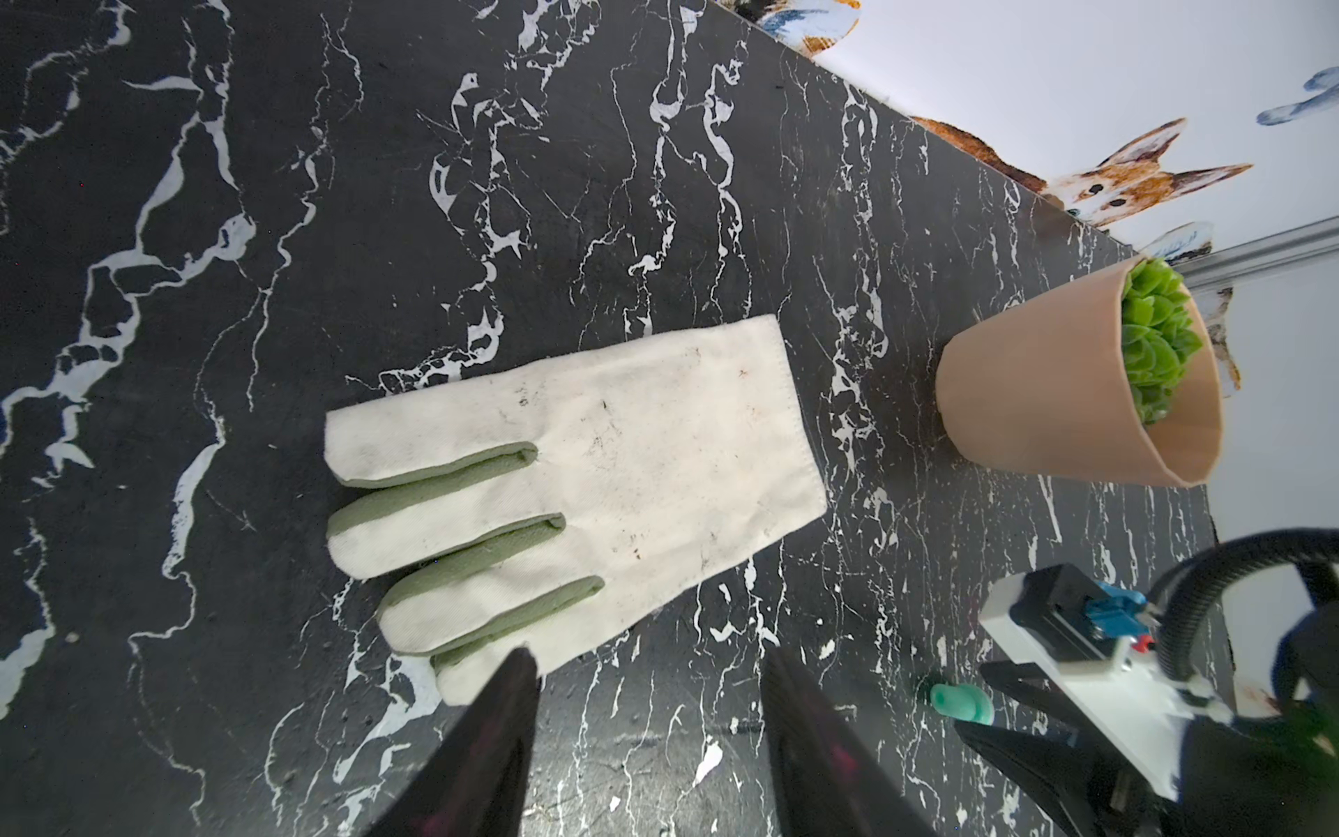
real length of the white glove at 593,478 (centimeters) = 25.6
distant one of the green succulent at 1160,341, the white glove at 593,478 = green succulent
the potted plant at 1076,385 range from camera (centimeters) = 27.9
